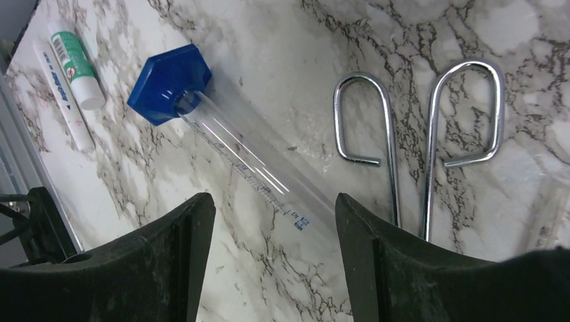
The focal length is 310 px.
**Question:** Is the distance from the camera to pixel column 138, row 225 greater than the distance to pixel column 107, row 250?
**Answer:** yes

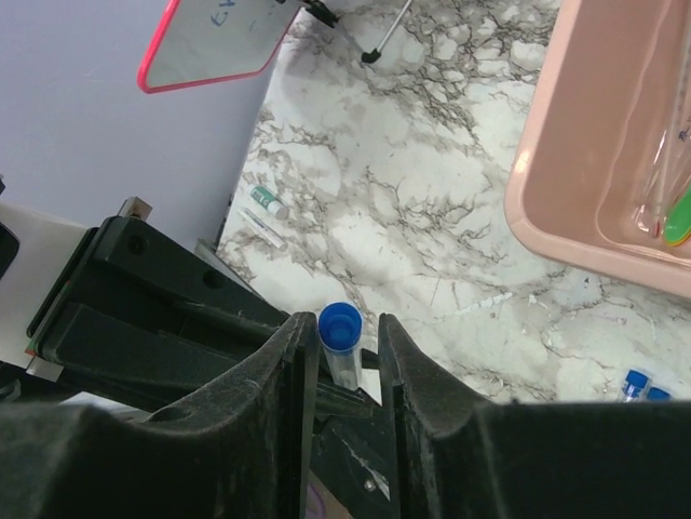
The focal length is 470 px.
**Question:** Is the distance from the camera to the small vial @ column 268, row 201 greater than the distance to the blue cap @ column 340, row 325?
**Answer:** yes

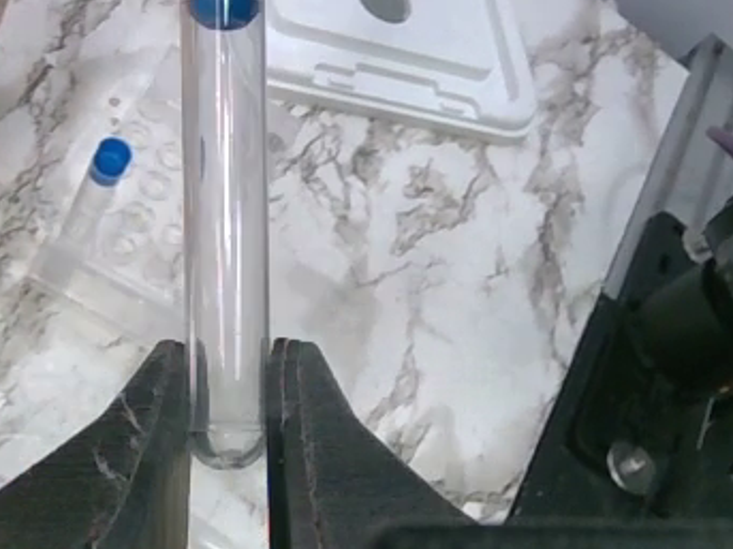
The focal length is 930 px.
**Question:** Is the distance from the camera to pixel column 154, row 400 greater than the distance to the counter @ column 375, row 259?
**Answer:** no

